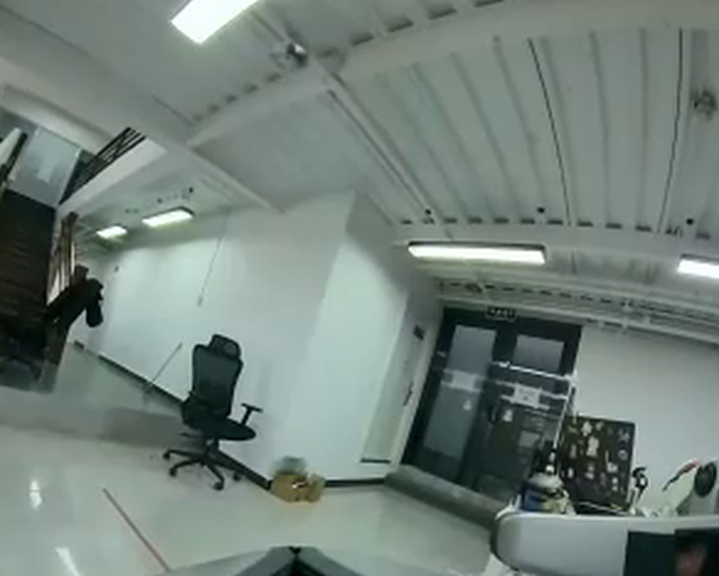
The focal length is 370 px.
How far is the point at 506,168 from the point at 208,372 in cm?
279.6

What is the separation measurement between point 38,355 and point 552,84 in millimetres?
4533

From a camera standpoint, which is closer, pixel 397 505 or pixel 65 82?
pixel 65 82

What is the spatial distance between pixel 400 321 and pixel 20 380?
12.653 feet

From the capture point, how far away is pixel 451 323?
17.165ft

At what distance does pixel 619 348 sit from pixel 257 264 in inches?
163.50

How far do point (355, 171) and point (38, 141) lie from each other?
26.761ft

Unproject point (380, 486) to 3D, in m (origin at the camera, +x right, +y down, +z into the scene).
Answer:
(0.330, 2.423, 4.208)

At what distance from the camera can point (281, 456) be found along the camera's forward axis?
2829 mm

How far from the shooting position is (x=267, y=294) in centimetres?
359.8

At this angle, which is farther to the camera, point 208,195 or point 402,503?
point 208,195

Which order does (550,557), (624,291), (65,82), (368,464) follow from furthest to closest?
(368,464)
(624,291)
(65,82)
(550,557)

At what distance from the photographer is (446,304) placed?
525.2cm

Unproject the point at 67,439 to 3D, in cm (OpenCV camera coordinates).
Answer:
(-216.6, 105.6, 207.8)

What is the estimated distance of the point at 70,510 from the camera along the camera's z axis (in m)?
1.233

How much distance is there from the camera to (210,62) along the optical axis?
234.5 centimetres

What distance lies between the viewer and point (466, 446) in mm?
4487

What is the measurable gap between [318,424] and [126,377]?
2992 mm

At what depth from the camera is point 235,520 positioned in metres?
1.889

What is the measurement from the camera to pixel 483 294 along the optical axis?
4.696m

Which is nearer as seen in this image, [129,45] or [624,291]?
[129,45]

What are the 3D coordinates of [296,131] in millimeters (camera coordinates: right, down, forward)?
(-457, -1243, 2906)

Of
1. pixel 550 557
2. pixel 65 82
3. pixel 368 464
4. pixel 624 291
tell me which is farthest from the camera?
pixel 368 464
